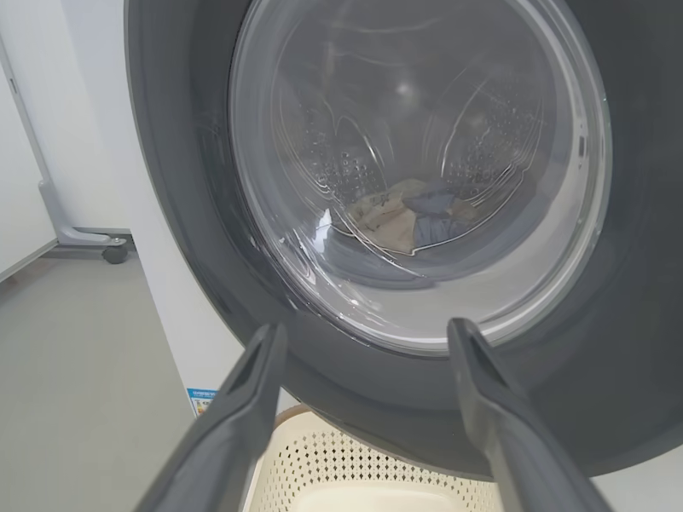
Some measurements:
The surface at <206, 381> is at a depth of 56 centimeters.
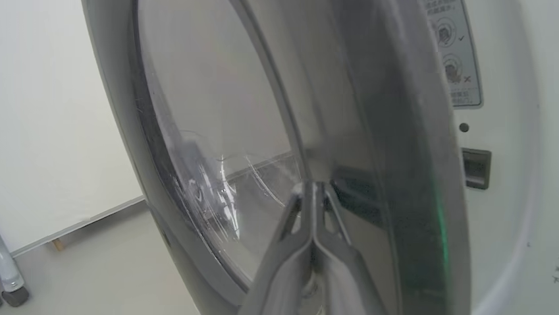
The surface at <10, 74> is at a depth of 93 centimeters.
